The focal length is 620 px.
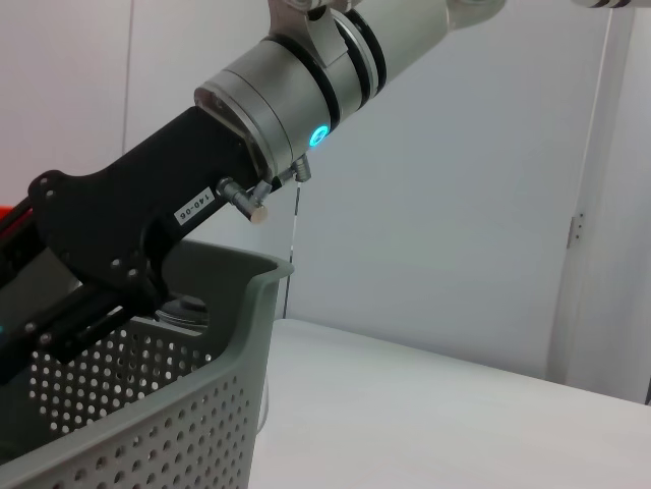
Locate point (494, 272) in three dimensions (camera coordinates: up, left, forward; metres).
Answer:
(-0.034, -0.247, 0.869)

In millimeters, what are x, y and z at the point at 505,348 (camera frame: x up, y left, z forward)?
(-142, -262, 875)

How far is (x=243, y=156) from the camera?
0.296m

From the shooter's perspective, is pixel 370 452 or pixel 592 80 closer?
pixel 370 452

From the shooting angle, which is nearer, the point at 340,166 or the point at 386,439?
the point at 386,439

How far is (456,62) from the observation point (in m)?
0.855

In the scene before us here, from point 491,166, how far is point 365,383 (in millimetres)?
352

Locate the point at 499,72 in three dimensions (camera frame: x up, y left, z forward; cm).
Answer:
(23.5, -24.4, 83.8)

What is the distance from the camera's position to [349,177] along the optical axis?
0.923m

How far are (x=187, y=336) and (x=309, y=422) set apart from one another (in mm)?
223

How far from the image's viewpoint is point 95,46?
1.748 ft

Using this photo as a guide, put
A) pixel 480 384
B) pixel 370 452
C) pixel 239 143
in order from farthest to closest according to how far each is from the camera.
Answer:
1. pixel 480 384
2. pixel 370 452
3. pixel 239 143

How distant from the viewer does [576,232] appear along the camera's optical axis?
0.848 m

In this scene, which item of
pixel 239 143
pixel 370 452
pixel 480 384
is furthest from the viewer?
pixel 480 384

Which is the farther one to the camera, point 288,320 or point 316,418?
point 288,320

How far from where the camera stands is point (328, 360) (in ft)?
2.592

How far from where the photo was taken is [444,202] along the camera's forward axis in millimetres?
881

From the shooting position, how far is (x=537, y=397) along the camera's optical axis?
75.1 cm

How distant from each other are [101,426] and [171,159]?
12.6cm

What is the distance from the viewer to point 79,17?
1.683ft

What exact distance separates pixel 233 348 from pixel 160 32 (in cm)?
41.4

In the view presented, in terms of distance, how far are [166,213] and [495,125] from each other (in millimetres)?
659

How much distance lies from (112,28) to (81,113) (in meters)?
0.082
